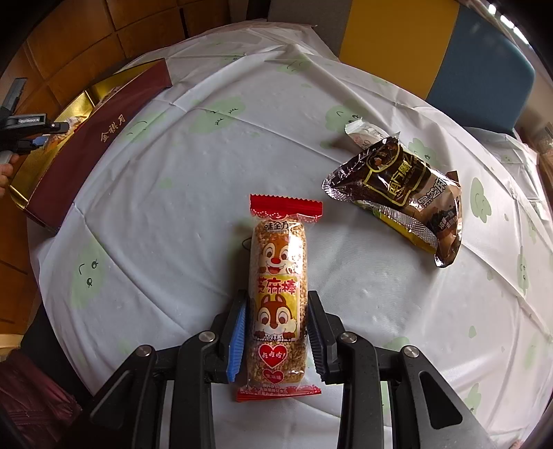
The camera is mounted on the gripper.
Would a depth camera at this viewpoint give the cartoon squirrel located at (275, 318) a lesser depth reading than the small white wrapper located at (366, 134)? yes
If a divider is placed between the small white wrapper located at (366, 134) and the cartoon squirrel located at (275, 318), on which side of it in the image does the cartoon squirrel located at (275, 318) end up, right or left? left
Sorting the small white wrapper located at (366, 134) and the cartoon squirrel located at (275, 318) by pixel row counted from the top, smallest first, which ends up first in the list: the cartoon squirrel located at (275, 318) or the small white wrapper located at (366, 134)? the small white wrapper
Suppose a radar at the camera lens pinged once. Would the echo off the cartoon squirrel located at (275, 318) arrive before the echo off the small white wrapper located at (366, 134)? yes
If you nudge a selection box from the cartoon squirrel located at (275, 318) to the small white wrapper located at (366, 134) on this image using arrow keys, do you press left or right? right
